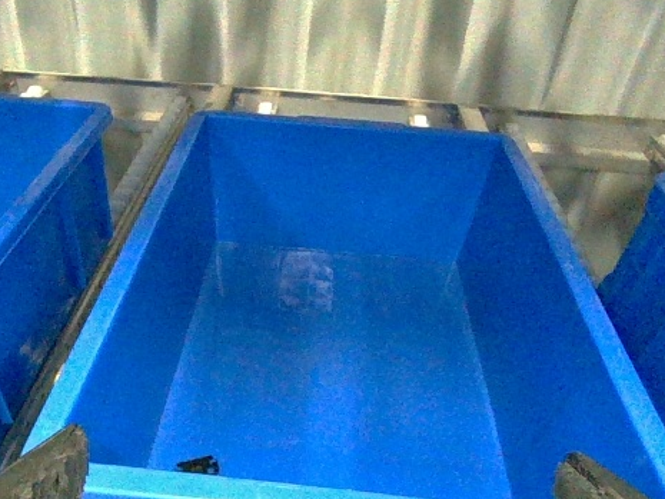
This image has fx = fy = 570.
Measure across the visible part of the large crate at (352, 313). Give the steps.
Real size ≈ 36.2 cm
Opposite edges: (79, 339), (649, 402)
Size in the image = √((649 − 79)² + (402 − 339)²) = 573 px
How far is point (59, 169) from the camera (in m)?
0.513
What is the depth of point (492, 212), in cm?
62.4
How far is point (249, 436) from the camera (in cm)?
52.0
